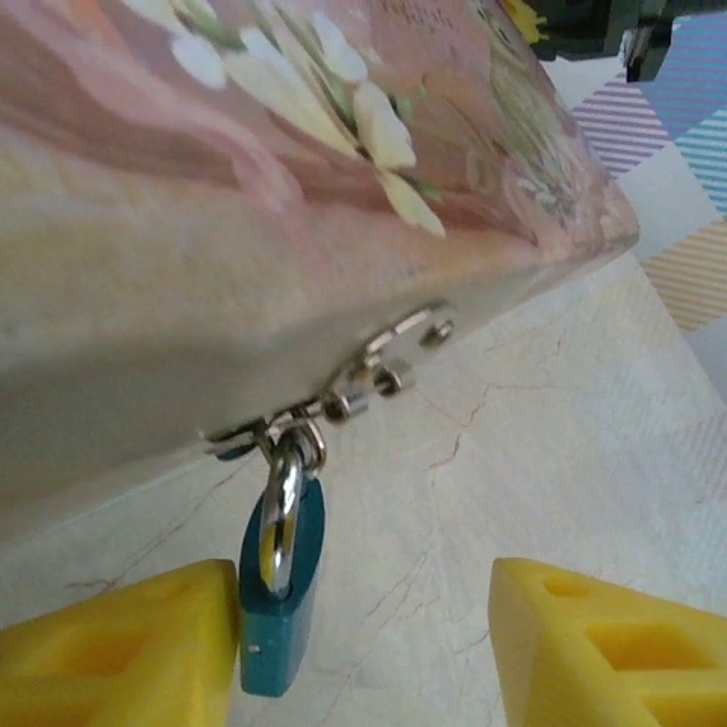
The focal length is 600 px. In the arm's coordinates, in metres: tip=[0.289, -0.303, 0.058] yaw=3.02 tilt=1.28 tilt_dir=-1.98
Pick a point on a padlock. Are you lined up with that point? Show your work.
Padlock: pixel (280, 614)
Where the gripper would land if it went straight down: (223, 644)
Offset right in the picture ≈ -0.016 m, after correcting for the viewing angle (in raw pixels, the point is right of the landing spot)
Offset up in the picture ≈ -0.007 m, after correcting for the viewing angle (in raw pixels, the point is above the landing spot)
Picture right, in the arm's axes = (cos(yaw), sin(yaw)) = (cos(3.02), sin(3.02)) = (-0.993, 0.121)
Picture up, in the arm's axes = (-sin(yaw), cos(yaw)) = (-0.121, -0.993)
Move = offset right · picture right + offset up · picture up = -0.016 · (-0.993, 0.121) + (-0.007) · (-0.121, -0.993) = (0.017, 0.005) m
Goal = tip + move = (0.289, -0.303) + (0.017, 0.005) = (0.306, -0.298) m
Length of the move = √(0.017² + 0.005²) = 0.018 m
Lined up (within 0.02 m)? 0.018 < 0.02, so yes
